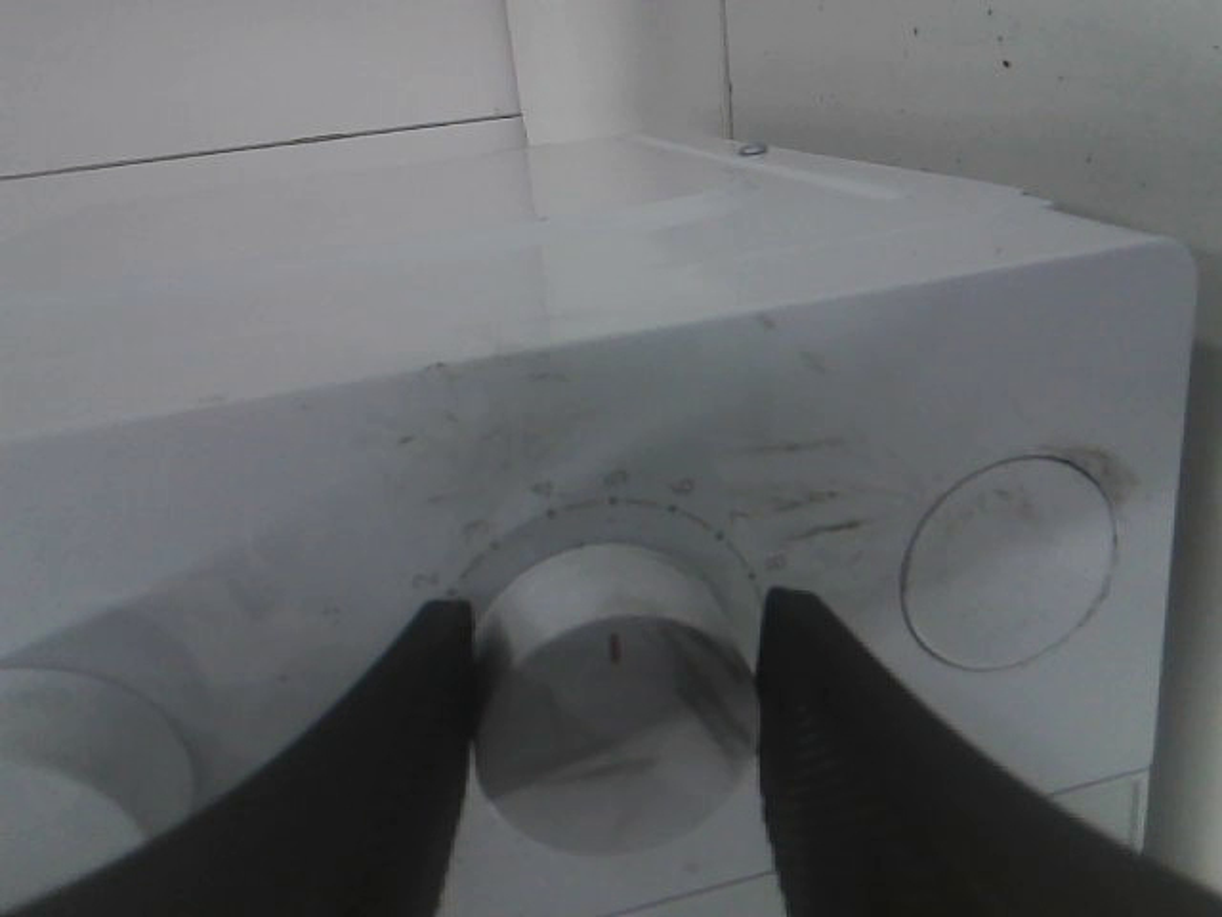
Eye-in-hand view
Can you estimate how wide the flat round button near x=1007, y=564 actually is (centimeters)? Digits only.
3.5
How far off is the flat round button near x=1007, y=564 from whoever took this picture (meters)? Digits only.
0.144
